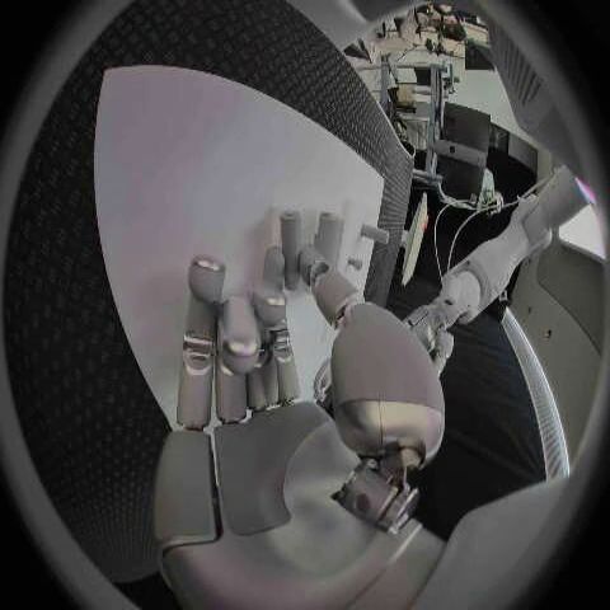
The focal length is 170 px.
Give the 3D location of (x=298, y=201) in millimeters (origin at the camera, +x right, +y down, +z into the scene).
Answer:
(-3, -74, 142)

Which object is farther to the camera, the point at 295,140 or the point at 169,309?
the point at 295,140

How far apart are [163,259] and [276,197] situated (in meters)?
0.089

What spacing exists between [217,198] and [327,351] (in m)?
0.272

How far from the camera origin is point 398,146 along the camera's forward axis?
1.003ft

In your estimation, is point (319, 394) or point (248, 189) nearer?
point (248, 189)

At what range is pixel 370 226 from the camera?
23.5 cm

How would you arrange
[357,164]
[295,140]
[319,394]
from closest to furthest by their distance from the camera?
[295,140] < [357,164] < [319,394]

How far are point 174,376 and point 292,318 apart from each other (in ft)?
0.422

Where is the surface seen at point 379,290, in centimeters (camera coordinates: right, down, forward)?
(25.1, -3.5, 51.0)

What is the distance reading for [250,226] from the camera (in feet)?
0.381

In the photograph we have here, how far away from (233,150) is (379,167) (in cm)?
28.2

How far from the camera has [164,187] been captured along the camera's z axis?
0.213 feet

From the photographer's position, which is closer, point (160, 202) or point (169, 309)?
point (160, 202)

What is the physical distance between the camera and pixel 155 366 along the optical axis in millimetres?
87

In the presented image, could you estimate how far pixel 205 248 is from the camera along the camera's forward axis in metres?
0.096

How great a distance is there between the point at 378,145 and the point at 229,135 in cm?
27.2

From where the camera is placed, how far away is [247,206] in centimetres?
10.8

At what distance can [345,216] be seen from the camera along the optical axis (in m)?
0.203

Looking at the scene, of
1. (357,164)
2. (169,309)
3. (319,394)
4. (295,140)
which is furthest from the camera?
(319,394)

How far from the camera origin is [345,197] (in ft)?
0.637

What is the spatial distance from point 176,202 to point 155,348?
0.074 meters

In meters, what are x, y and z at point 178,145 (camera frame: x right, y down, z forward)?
(-0.066, -0.069, 0.062)
